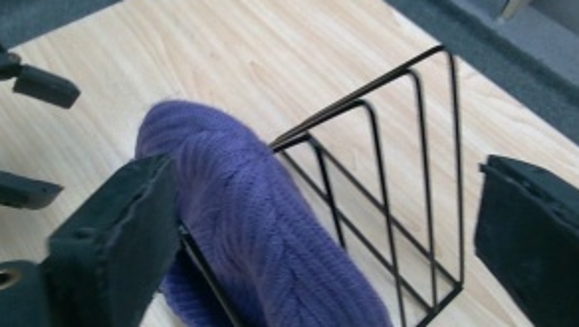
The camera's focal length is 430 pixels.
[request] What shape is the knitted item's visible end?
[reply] Rounded
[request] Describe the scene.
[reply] A purple ribbed knit item lies partly in a black wire rack on a light wood-grain surface. Dark gripper jaws show at the left and right, and blue-grey areas are visible in the upper corners.
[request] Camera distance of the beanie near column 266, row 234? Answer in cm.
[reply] 16.2 centimetres
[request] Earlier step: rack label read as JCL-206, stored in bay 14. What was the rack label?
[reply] JCL-206
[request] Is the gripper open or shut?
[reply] The gripper is open, with its jaws apart.
